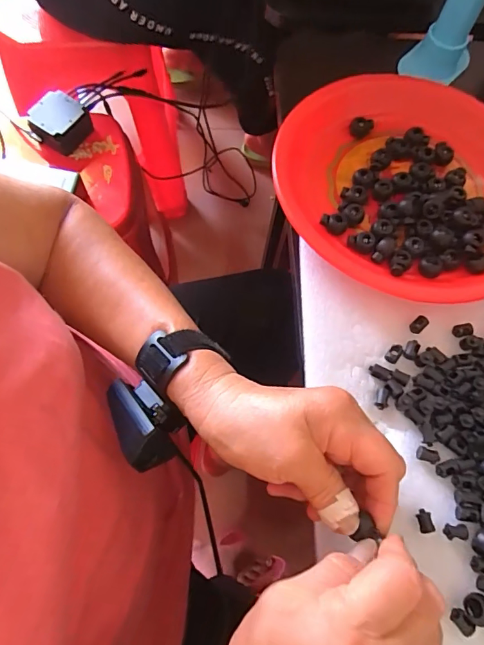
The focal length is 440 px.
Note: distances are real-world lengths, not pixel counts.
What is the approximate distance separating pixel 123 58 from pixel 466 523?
0.858 m

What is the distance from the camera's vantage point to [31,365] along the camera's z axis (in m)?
0.263

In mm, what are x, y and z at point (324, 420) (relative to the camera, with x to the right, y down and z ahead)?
(45, 54, 243)

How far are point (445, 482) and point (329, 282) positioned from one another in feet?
0.546

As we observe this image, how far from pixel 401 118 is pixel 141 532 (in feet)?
1.420

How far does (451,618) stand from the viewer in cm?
27.3

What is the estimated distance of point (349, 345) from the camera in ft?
1.108

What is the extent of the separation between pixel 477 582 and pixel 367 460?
4.93 inches

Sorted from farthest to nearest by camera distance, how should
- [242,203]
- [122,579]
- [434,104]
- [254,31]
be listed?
[242,203]
[254,31]
[434,104]
[122,579]

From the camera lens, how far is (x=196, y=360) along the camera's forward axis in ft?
0.951

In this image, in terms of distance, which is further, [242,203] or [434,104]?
[242,203]

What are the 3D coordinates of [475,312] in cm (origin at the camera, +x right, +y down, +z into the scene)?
(18.4, -0.8, 34.9)

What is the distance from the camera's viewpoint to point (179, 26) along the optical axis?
0.758 m

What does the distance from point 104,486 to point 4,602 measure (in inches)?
3.50

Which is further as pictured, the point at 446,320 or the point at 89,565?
the point at 446,320

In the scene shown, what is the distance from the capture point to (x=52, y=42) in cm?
77.2

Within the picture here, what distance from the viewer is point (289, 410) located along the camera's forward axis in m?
0.250

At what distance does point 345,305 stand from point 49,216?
9.47 inches

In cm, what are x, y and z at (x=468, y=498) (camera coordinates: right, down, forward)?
(15.3, 11.9, 29.9)

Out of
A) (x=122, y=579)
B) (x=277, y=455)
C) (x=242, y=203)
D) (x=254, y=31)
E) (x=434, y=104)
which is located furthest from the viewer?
(x=242, y=203)

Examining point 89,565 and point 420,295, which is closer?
point 89,565

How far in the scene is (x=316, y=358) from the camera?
1.094 ft

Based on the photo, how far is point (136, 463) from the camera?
0.974 ft
